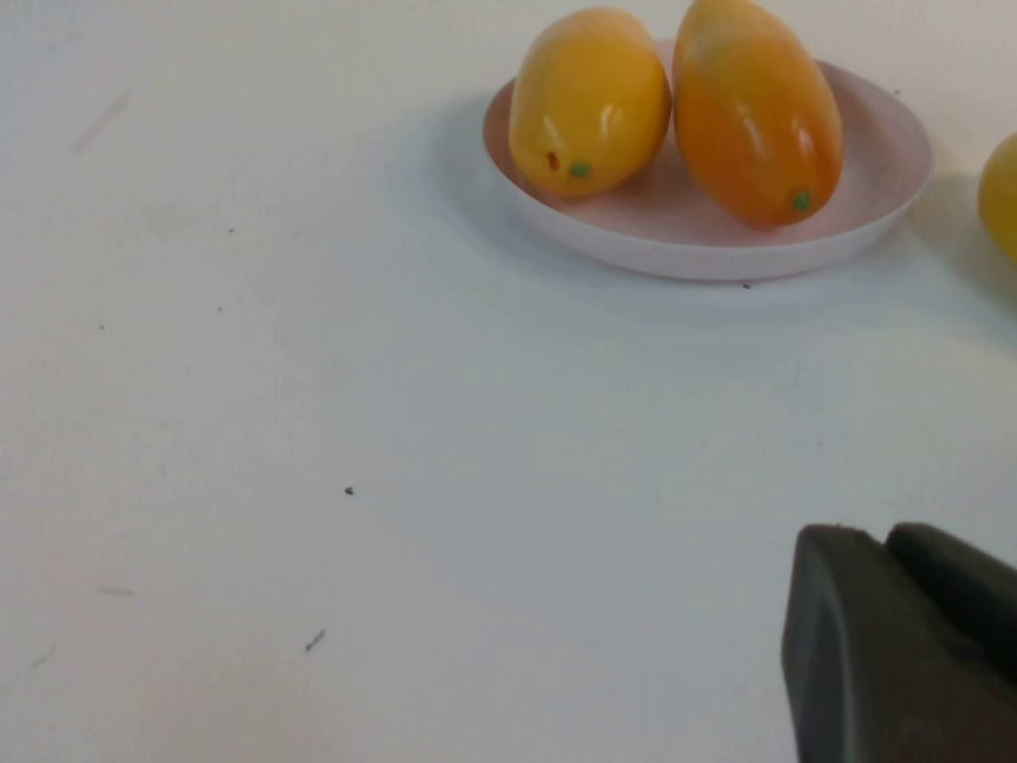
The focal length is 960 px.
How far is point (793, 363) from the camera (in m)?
0.33
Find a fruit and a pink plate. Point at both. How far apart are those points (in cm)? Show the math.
Fruit: pixel (591, 96), depth: about 35.6 cm
Pink plate: pixel (655, 226), depth: about 38.4 cm
Difference across the image: about 5.2 cm
Depth difference = 38.4 - 35.6 = 2.8 cm
Distance = sqrt(difference across the image^2 + depth difference^2) = sqrt(5.2^2 + 2.8^2) = 5.9 cm
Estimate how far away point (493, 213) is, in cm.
39.7
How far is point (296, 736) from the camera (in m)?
0.23
